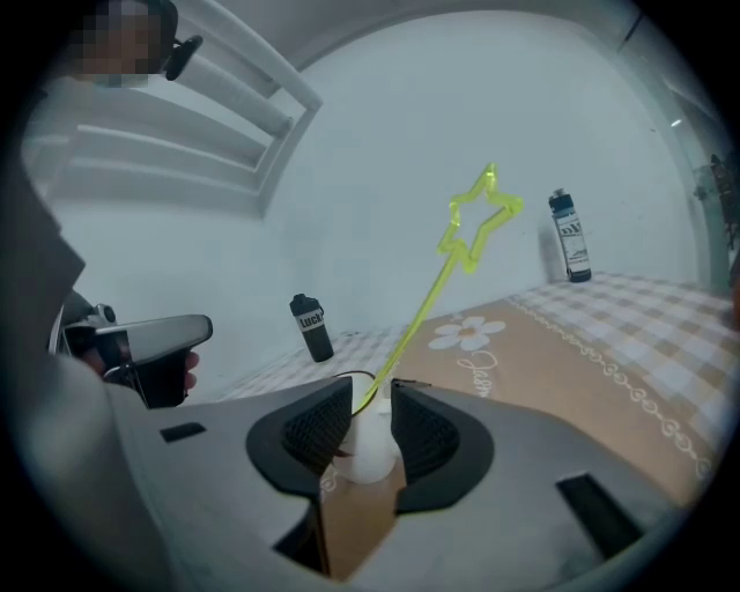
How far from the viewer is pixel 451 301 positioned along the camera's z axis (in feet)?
1.81

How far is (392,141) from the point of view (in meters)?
0.53

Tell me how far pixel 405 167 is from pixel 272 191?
67.4 centimetres

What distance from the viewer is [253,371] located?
569mm

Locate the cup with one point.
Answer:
[368,449]

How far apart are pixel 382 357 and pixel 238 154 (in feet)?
4.09

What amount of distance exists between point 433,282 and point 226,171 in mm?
1125

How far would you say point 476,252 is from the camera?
502 mm

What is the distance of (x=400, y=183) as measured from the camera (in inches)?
21.64

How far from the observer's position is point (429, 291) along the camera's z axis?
0.57 meters

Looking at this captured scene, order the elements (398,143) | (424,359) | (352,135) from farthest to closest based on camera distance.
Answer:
(352,135), (398,143), (424,359)

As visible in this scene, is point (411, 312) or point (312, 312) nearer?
point (312, 312)

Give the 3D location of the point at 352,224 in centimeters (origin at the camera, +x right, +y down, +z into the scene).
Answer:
(-7.3, -26.1, 63.5)

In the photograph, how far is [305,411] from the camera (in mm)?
66

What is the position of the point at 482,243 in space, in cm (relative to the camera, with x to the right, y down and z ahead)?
(35.5, -16.0, 49.2)

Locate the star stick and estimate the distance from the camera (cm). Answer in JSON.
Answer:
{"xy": [482, 217], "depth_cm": 47.9}

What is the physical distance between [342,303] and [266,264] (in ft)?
1.45

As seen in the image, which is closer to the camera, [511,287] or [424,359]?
[424,359]

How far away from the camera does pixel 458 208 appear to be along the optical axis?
0.50m
